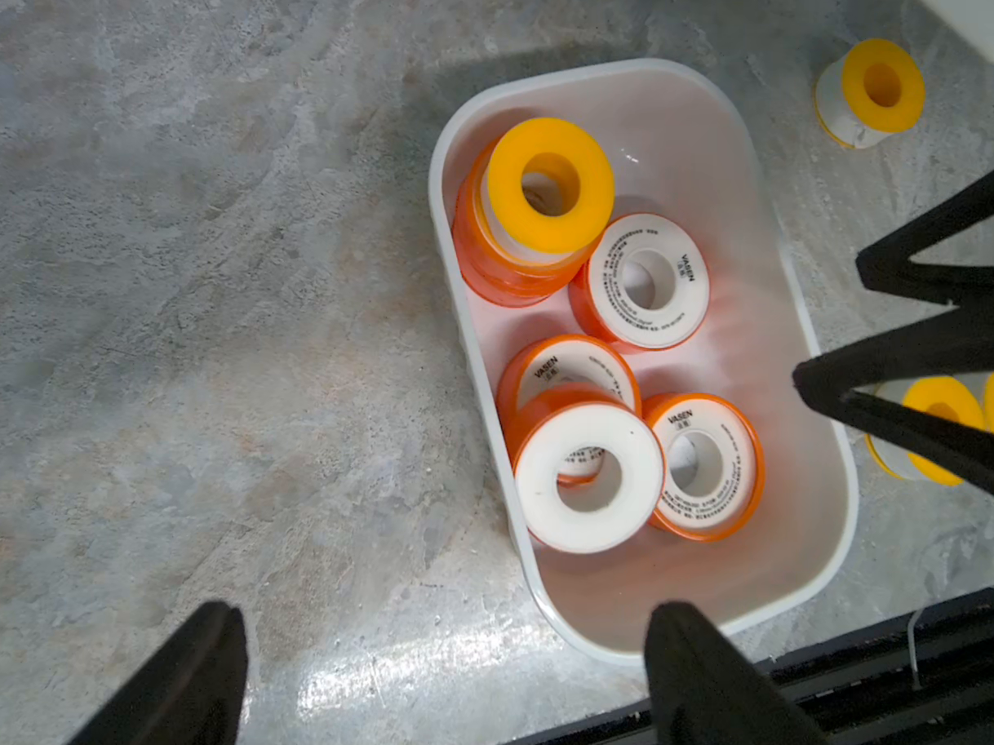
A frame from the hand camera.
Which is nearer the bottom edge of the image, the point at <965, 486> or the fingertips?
the fingertips

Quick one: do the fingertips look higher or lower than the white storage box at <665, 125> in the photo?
lower

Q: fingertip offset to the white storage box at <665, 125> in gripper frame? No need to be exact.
12 centimeters to the right, 4 centimeters up and 25 centimeters forward

